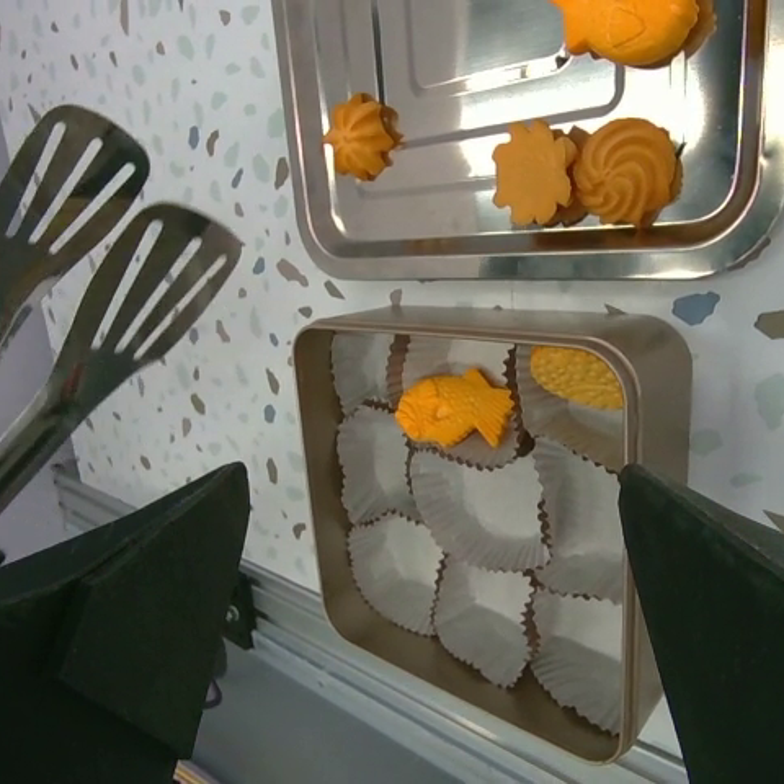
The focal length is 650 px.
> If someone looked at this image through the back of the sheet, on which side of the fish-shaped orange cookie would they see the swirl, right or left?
left
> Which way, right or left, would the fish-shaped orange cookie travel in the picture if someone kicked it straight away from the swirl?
left
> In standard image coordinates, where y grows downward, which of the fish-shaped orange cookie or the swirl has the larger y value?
the fish-shaped orange cookie
